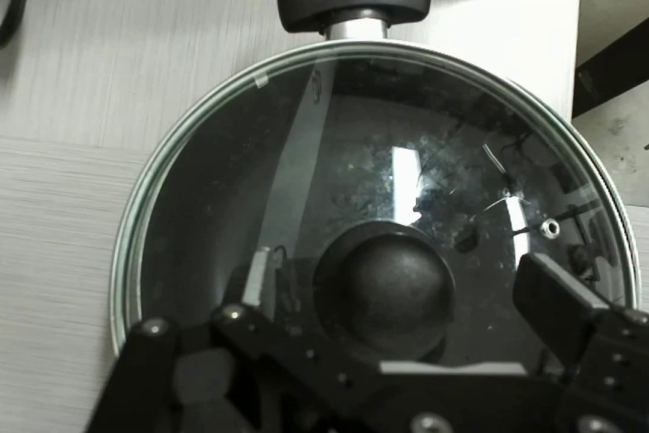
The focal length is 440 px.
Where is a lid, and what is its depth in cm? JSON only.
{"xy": [226, 199], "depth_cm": 23.4}
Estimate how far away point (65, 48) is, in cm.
34.6
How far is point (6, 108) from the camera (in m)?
0.344
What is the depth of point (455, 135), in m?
0.231
